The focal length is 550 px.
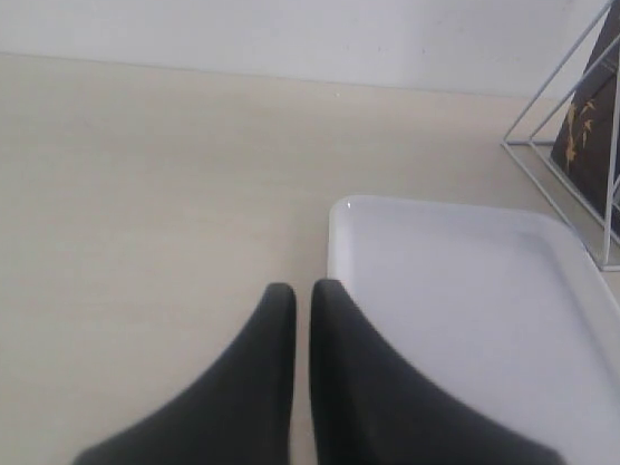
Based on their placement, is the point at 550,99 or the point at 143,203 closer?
the point at 143,203

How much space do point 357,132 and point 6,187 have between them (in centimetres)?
33.5

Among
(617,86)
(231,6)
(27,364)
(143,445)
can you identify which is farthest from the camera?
(231,6)

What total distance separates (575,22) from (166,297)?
55.1 cm

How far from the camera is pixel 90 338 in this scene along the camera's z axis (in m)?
0.341

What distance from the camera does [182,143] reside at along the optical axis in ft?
1.740

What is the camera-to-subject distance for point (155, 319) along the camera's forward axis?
357 mm

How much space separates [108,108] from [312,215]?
0.887 ft

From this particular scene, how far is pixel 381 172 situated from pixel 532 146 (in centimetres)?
18.7

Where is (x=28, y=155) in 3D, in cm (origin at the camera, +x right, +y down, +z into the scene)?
(-25.1, -6.9, 48.7)

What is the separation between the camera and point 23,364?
0.323 m

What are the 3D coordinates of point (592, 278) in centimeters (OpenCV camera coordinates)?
(20.4, 3.3, 40.5)

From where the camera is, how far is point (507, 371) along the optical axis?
0.342m

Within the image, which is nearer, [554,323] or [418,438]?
[418,438]

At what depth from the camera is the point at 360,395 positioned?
0.243ft

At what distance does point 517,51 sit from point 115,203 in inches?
19.40

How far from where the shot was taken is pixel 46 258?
1.278ft

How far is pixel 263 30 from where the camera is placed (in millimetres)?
634

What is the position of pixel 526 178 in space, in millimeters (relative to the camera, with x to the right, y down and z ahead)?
(210, -52, 536)

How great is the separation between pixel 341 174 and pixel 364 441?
0.454 meters

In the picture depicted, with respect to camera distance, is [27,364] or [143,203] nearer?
[27,364]

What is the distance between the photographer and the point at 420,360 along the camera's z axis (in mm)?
342

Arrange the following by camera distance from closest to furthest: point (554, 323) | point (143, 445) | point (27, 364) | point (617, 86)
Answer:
1. point (143, 445)
2. point (27, 364)
3. point (554, 323)
4. point (617, 86)
